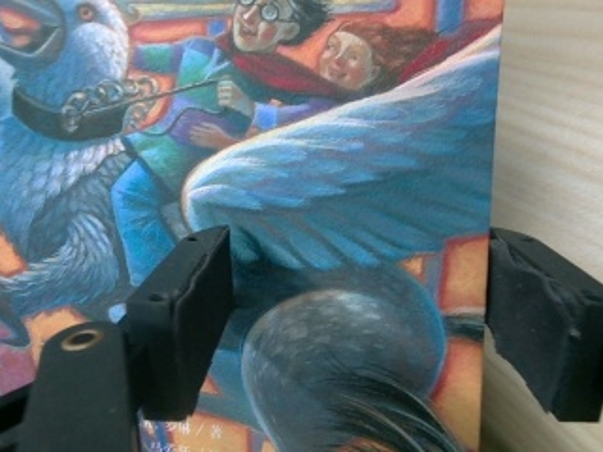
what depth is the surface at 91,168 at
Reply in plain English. The scene depth at the surface at 91,168 is 0.095 meters.
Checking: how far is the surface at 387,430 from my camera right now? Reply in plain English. From the look of it, the surface at 387,430 is 0.099 meters from the camera.
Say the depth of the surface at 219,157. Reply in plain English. The picture puts the surface at 219,157 at a depth of 0.089 meters.
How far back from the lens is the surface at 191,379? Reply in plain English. The depth of the surface at 191,379 is 0.071 meters.
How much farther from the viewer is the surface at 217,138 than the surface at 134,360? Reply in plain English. The difference in camera distance, the surface at 217,138 minus the surface at 134,360, is 0.026 meters.
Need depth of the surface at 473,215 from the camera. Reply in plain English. Along the camera's viewing axis, the surface at 473,215 is 0.078 meters out.
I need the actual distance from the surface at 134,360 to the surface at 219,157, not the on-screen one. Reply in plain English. As the crow flies, the surface at 134,360 to the surface at 219,157 is 0.044 meters.
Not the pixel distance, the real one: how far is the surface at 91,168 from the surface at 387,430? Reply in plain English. The surface at 387,430 lies at a distance from the surface at 91,168 of about 0.094 meters.
